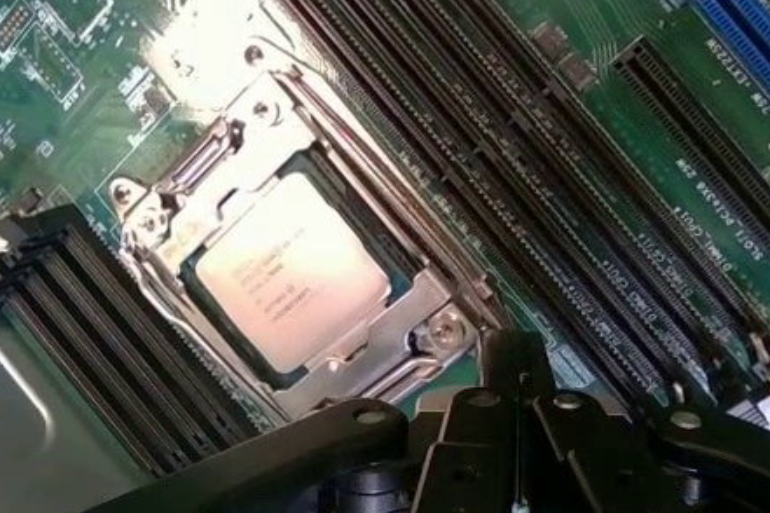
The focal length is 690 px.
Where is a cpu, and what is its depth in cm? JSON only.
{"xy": [290, 267], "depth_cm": 16.9}
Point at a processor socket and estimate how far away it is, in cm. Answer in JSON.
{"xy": [268, 143], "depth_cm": 16.5}
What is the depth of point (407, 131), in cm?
15.9
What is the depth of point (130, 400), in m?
0.197
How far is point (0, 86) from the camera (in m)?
0.190
